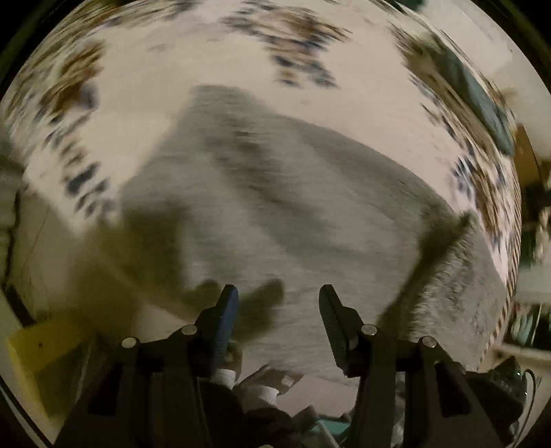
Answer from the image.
Report the depth value at the patterned cloth @ <172, 69>. (Unit: m) Digits only. 0.161
Let me check the distance from the spot at <398, 246> to the spot at <311, 148>. (Unit: m) Digits only. 0.143
How far is the spot at <233, 259> from me, looking through this camera, in m? Digits only. 0.178
What is the distance between the camera and the spot at <398, 246>, in m? Digits only. 0.206
Work out how far the patterned cloth @ <172, 69> is from the spot at <362, 164>. (Unit: m) Digits only. 0.236
What's the distance between the spot at <404, 284> and the spot at <150, 206>, in m? Digits only. 0.270
Give me the range from the camera to the spot at <256, 171>. (Unit: m) Digits only. 0.180
